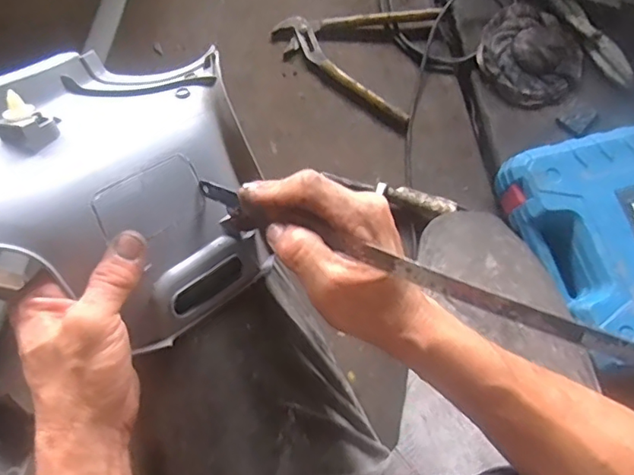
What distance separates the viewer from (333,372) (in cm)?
40.6

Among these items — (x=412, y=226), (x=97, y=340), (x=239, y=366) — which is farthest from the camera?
(x=412, y=226)

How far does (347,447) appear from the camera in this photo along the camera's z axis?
393mm

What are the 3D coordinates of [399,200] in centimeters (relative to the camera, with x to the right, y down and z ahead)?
(10.6, -4.8, 70.7)

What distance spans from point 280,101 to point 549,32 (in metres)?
0.398

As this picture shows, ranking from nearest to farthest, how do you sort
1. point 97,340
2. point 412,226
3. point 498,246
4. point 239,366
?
point 97,340 → point 239,366 → point 498,246 → point 412,226

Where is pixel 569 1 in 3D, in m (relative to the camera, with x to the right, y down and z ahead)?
(0.372, -0.350, 0.810)

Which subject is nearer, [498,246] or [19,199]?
[19,199]

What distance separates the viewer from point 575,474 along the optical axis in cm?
32.9

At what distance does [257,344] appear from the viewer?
1.186 feet

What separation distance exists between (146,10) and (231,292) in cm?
60.7

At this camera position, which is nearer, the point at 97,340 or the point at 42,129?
the point at 97,340

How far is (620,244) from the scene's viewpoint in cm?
64.2

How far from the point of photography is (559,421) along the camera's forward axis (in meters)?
0.324

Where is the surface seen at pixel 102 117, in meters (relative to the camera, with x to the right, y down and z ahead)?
(-0.138, -0.077, 0.339)

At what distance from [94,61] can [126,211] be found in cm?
13.4

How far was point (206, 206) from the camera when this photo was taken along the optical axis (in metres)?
0.349

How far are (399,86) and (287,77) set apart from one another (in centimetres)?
16.3

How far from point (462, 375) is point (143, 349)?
192mm

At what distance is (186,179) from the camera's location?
0.338 meters

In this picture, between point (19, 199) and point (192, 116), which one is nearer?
point (19, 199)

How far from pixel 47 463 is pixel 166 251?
0.127m

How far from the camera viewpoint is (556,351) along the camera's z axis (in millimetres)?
488
